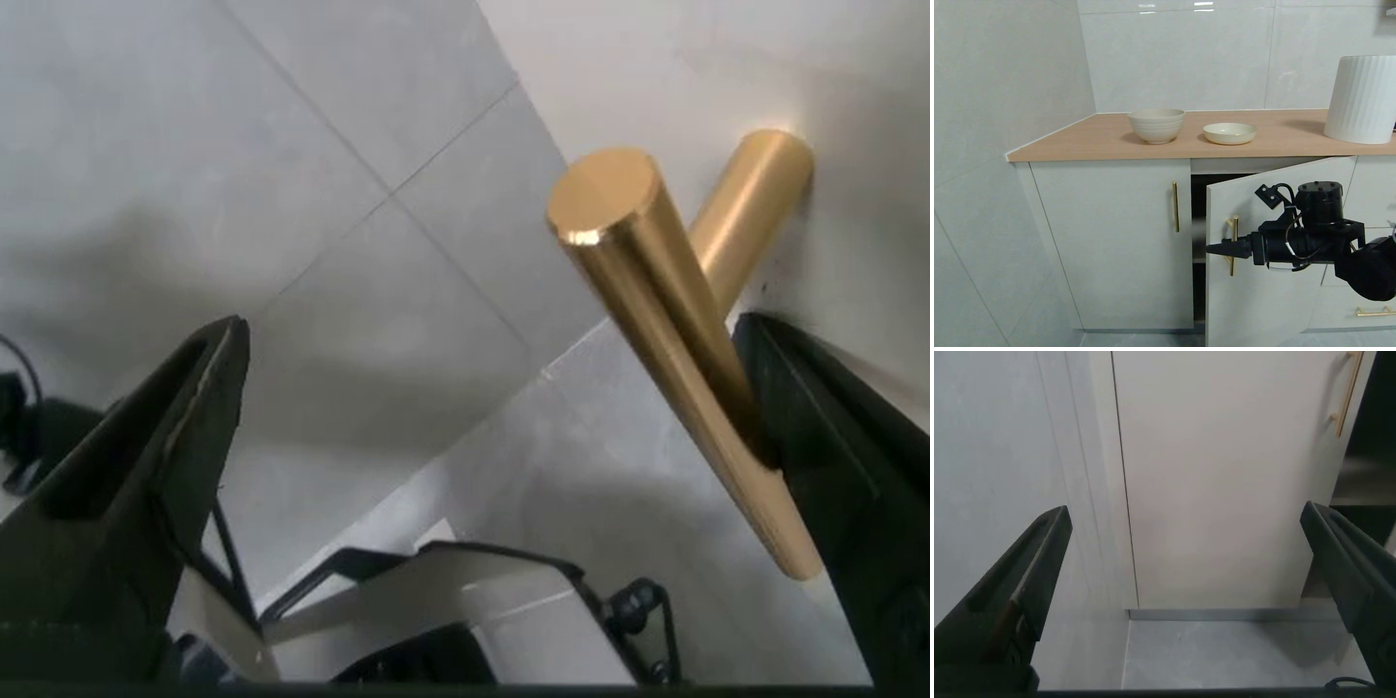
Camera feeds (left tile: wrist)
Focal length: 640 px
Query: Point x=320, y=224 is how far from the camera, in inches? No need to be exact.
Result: 25
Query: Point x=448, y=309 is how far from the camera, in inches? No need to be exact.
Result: 30
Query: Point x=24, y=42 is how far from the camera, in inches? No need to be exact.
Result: 18
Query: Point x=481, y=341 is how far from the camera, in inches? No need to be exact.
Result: 32
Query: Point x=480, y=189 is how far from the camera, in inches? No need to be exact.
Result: 27
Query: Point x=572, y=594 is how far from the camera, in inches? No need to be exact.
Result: 24
